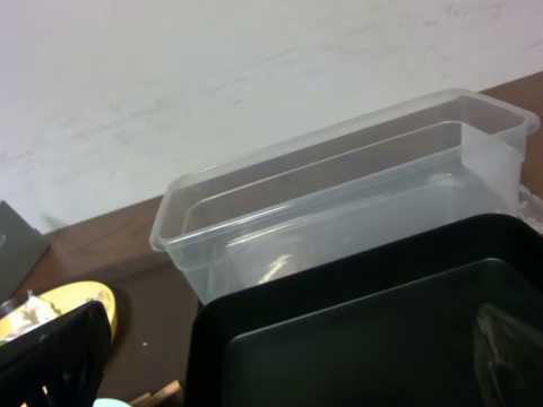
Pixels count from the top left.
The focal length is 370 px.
(1) Determine the additional camera distance of point column 310, row 176 over point column 310, row 294.
[A] 6.8 cm [B] 9.7 cm [C] 4.7 cm
Solution: B
(2) Find how much deeper point column 130, row 297 is than point column 29, row 346 in this image.
[A] 11.1 cm [B] 19.5 cm [C] 34.1 cm [D] 6.3 cm
Solution: C
(3) Say the depth of point column 492, row 285.
[A] 47.3 cm [B] 27.9 cm
Solution: B
(4) Identify whichever of point column 403, row 366 and point column 92, row 121 lies farther from the camera.
[A] point column 92, row 121 [B] point column 403, row 366
Solution: A
(5) Report the point-to-point distance between point column 403, row 366 and point column 310, row 294.
[A] 16.3 cm [B] 9.1 cm [C] 2.9 cm [D] 5.1 cm
Solution: B
